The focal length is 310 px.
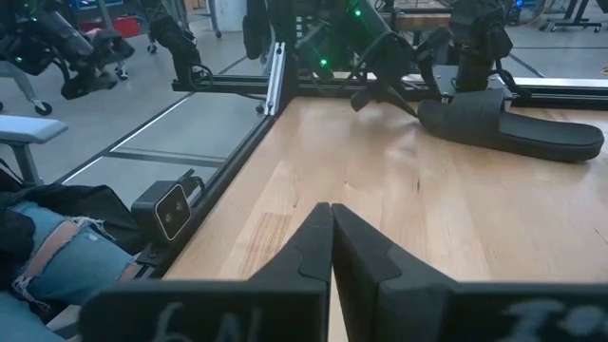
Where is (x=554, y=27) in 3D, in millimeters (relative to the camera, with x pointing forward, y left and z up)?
(5082, -4206, 2408)

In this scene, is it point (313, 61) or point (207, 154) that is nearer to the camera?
point (313, 61)

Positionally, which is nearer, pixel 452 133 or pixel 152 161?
pixel 452 133

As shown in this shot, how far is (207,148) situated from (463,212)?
2.099 metres

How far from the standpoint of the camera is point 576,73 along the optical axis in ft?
10.697

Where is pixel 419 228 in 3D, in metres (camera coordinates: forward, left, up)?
(0.315, -0.120, -0.058)

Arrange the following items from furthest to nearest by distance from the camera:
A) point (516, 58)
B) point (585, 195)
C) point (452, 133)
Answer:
point (516, 58)
point (452, 133)
point (585, 195)

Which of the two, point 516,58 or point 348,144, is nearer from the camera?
point 348,144

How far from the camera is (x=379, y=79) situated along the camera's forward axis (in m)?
0.474

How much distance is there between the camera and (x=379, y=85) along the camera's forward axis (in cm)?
51.7

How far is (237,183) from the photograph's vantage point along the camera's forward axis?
39.8cm

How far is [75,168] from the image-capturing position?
2.051 m

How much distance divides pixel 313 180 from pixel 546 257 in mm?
250

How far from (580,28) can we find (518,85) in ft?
21.220

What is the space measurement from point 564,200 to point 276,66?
1.625ft

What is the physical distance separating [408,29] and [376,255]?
203.2cm

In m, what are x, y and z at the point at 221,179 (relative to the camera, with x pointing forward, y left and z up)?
(0.398, 0.104, -0.010)

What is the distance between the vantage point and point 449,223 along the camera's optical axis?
1.048 ft

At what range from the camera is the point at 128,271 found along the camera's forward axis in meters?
0.282

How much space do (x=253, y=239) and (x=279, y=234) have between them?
2.7 cm

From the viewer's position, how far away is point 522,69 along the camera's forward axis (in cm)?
343.7

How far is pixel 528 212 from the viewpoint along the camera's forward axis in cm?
32.8

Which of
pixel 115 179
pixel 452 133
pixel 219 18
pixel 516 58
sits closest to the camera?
pixel 452 133
